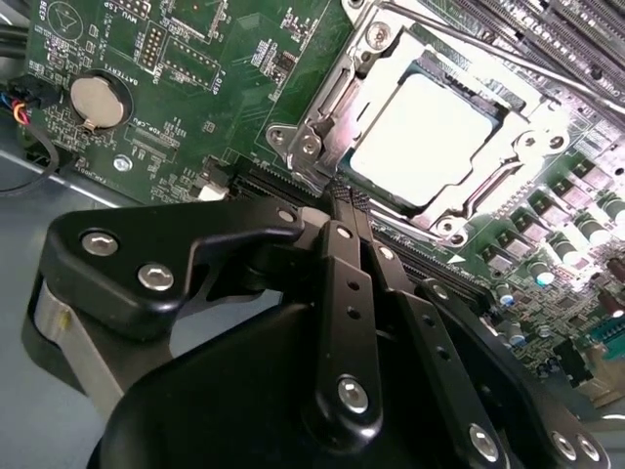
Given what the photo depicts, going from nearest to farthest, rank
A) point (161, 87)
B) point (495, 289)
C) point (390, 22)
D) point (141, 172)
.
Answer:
point (390, 22), point (161, 87), point (141, 172), point (495, 289)

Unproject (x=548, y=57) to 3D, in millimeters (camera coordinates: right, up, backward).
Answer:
(81, 60, -131)

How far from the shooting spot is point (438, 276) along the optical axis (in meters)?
0.186

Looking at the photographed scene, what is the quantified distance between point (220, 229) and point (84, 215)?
0.095 ft

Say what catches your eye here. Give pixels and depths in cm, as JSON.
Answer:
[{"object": "cpu", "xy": [430, 136], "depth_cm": 14.4}, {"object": "coin battery", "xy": [99, 101], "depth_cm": 14.6}, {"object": "green motherboard", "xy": [194, 60], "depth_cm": 14.1}]

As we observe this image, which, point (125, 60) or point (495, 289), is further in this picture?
point (495, 289)

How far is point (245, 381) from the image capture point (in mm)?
65

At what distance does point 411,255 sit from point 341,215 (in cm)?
6.3

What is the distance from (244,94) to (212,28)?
2.4 cm

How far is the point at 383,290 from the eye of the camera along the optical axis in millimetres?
104

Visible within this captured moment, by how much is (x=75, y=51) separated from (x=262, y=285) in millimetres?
116

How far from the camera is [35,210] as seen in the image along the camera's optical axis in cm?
15.3

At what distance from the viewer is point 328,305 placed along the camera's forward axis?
0.082m

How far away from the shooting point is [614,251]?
17.8 centimetres

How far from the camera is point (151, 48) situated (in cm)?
14.0

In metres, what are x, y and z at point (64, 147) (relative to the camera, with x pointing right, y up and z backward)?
(-0.106, 0.037, -0.165)

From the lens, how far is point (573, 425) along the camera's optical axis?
8.3 centimetres

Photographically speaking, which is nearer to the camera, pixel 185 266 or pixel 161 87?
pixel 185 266
